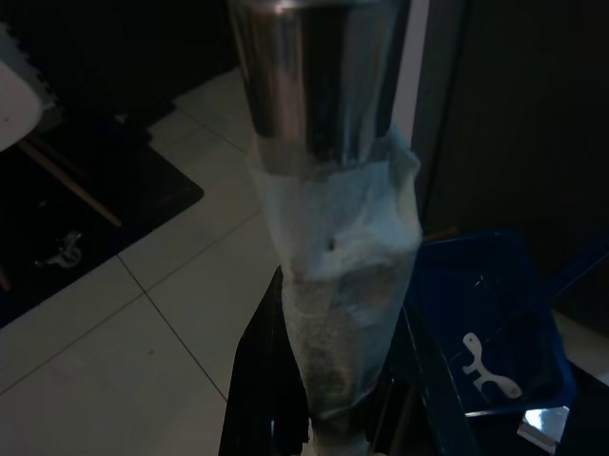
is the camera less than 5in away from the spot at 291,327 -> Yes.
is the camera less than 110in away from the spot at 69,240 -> Yes.
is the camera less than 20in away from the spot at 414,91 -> No.
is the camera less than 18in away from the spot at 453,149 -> No.
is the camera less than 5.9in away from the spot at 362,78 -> Yes.
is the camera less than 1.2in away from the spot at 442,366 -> No.
